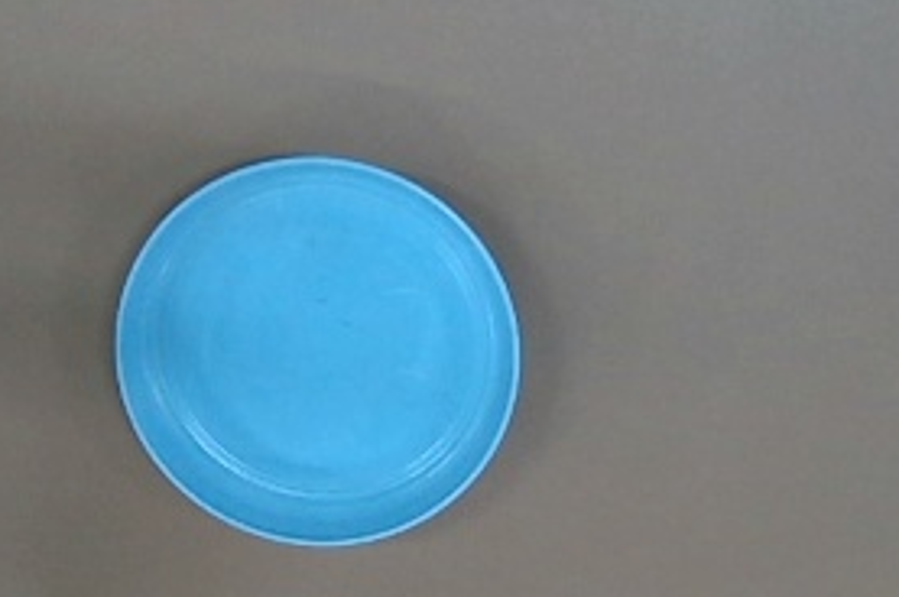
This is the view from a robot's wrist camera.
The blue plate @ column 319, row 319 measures 19.7 centimetres across.
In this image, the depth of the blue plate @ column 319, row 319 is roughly 63.1 centimetres.
